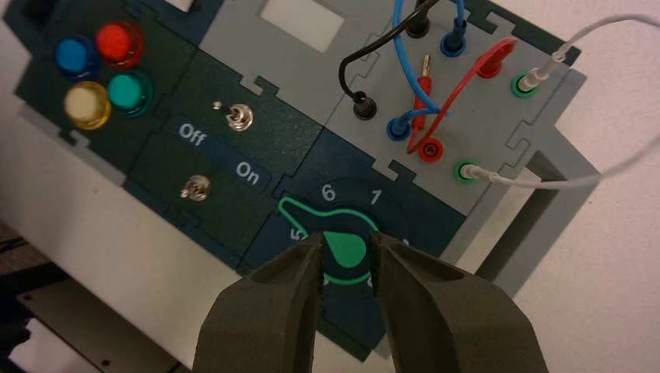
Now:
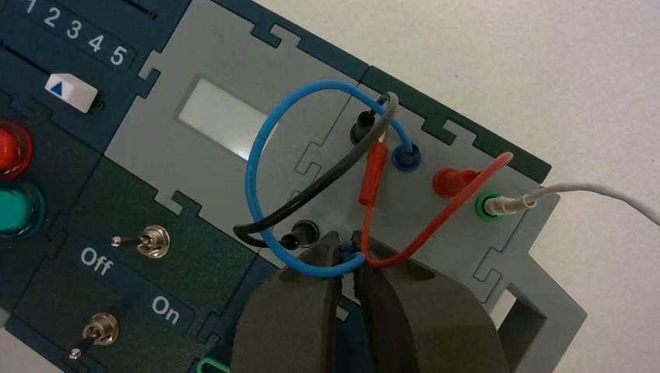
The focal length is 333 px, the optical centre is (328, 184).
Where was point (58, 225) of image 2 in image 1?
[162, 106]
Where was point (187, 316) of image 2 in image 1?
[265, 178]
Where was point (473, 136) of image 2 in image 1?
[512, 25]
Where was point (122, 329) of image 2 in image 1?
[212, 189]
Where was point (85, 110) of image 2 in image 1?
[185, 10]
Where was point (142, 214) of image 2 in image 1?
[230, 95]
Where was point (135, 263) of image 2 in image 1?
[224, 135]
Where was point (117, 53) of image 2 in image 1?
out of view
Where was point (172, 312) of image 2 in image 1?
[253, 175]
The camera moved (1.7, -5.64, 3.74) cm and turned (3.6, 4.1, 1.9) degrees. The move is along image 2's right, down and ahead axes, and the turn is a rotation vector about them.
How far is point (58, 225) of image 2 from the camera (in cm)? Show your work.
Same point in image 1: (162, 106)
Lens distortion: small
With the camera's turn undone = (162, 106) rotated by (-3.6, -4.1, -1.9) degrees = (131, 131)
Shift in y = 131 − 225 = -94 px
Pixels from centre = 131 − 184 = -53 px
Depth = (focal length × move down − pixels from centre × move ahead) ÷ shift = (333 × (-5.64) − (-53) × 3.74) ÷ (-94) = (-1878.12 − (-198.22)) ÷ (-94) = -1679.9 ÷ (-94) = 17.9 cm
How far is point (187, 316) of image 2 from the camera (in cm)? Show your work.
Same point in image 1: (265, 178)
Lens distortion: small
With the camera's turn undone = (265, 178) rotated by (-3.6, -4.1, -1.9) degrees = (240, 202)
Shift in y = 202 − 316 = -114 px
Pixels from centre = 202 − 184 = 18 px
Depth = (focal length × move down − pixels from centre × move ahead) ÷ shift = (333 × (-5.64) − 18 × 3.74) ÷ (-114) = (-1878.12 − 67.32) ÷ (-114) = -1945.44 ÷ (-114) = 17.1 cm
